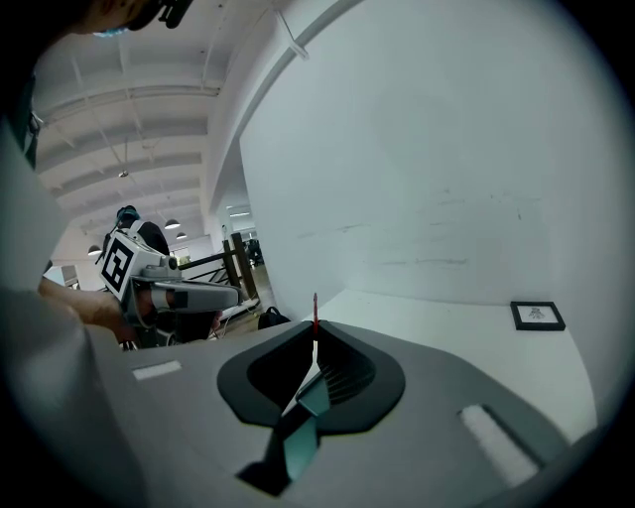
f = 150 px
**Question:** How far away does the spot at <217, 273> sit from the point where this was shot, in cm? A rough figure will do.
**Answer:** 221 centimetres

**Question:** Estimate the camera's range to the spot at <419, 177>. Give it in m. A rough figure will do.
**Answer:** 0.36 metres

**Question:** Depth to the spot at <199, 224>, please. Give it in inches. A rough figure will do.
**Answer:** 143 inches

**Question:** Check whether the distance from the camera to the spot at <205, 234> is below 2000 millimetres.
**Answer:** no

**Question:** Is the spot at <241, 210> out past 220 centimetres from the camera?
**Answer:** yes

